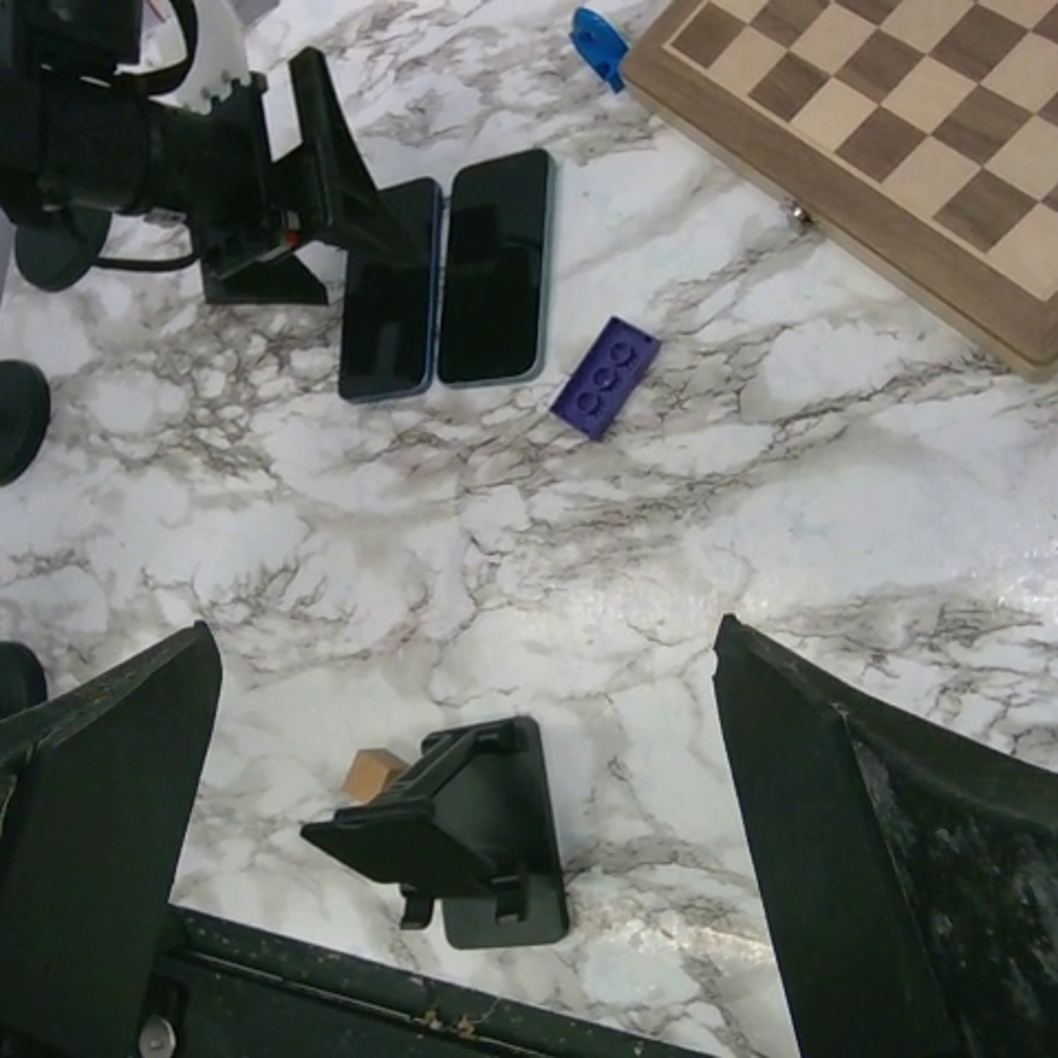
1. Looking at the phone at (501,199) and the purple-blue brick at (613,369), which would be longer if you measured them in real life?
The phone.
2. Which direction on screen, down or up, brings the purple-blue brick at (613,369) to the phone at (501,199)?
Up.
